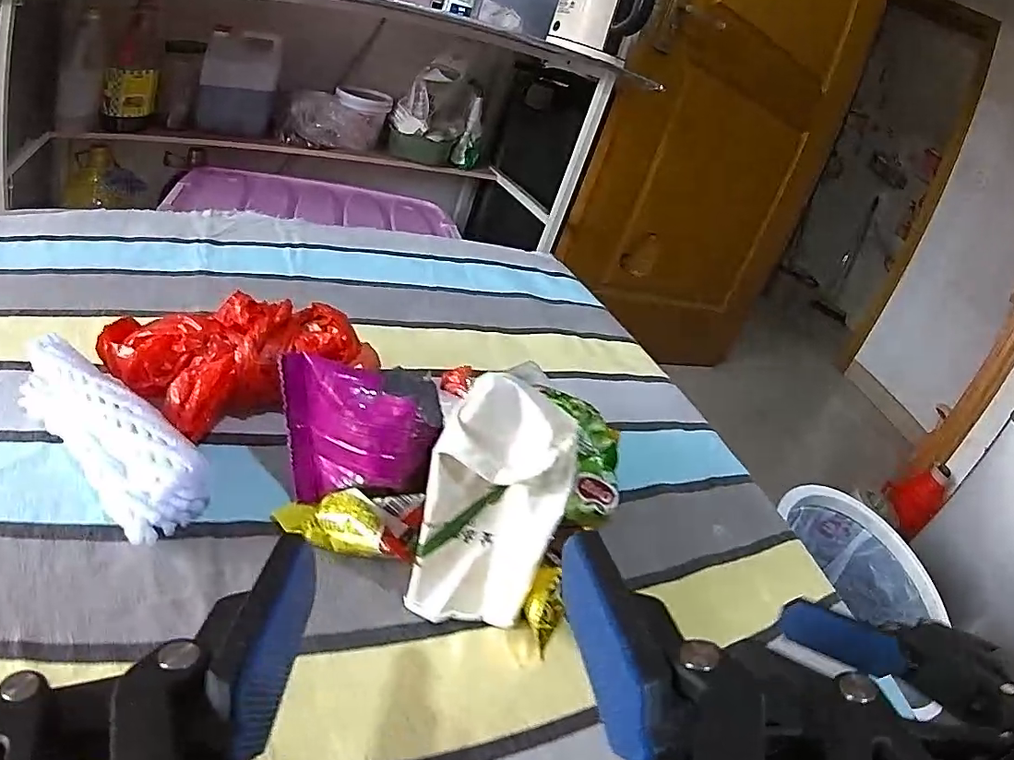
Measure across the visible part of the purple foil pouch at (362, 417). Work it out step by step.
True size: about 4.6 cm
Edges: (357, 367), (370, 492)
Size in pixels = sqrt((370 - 357)^2 + (492 - 367)^2) = 126 px
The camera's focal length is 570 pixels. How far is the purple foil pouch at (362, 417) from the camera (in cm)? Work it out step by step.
Distance = focal length * true size / size in pixels = 570 * 4.6 / 126 = 20.8 cm
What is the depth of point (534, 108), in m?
1.164
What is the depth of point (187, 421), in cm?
22.1
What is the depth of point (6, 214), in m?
0.339
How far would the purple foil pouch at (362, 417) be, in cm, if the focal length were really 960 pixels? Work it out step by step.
Distance = focal length * true size / size in pixels = 960 * 4.6 / 126 = 35.0 cm
